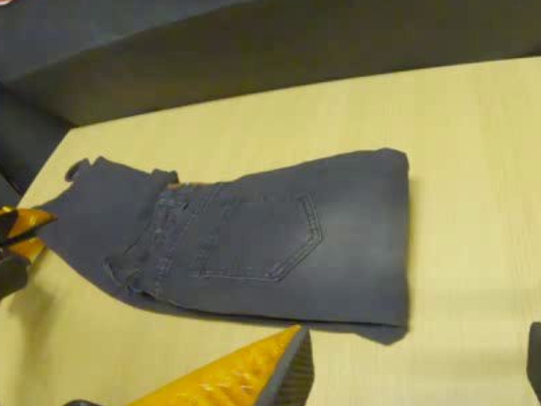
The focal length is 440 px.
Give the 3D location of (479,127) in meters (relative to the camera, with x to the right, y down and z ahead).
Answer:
(0.239, -0.099, 0.453)

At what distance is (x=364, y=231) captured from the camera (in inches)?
14.68

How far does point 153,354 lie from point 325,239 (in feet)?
0.721

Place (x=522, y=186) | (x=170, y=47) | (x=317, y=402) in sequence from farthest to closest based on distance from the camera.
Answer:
(x=170, y=47), (x=522, y=186), (x=317, y=402)

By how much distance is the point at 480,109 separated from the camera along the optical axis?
0.469 metres

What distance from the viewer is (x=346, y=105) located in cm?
57.5

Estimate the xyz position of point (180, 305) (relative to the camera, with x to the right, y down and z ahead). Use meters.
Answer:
(-0.091, 0.110, 0.404)

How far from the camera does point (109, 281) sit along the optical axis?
1.588 ft

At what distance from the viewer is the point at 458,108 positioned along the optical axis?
48.7 cm

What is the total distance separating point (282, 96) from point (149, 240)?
32.1 centimetres

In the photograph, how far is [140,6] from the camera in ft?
1.866

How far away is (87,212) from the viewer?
0.612 metres

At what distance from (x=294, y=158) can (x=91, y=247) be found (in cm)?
30.3

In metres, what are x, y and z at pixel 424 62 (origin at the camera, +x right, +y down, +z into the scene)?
(0.207, -0.223, 0.547)

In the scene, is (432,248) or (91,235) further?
(91,235)

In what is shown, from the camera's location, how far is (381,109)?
0.542m

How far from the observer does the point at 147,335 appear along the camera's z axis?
0.421m

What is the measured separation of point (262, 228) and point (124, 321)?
0.658 feet

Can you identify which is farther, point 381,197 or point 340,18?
point 340,18

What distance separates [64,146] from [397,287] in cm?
77.5

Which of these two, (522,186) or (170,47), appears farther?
(170,47)

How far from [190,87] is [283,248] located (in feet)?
1.379

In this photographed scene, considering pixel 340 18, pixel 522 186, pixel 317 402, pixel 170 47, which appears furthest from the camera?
pixel 170 47
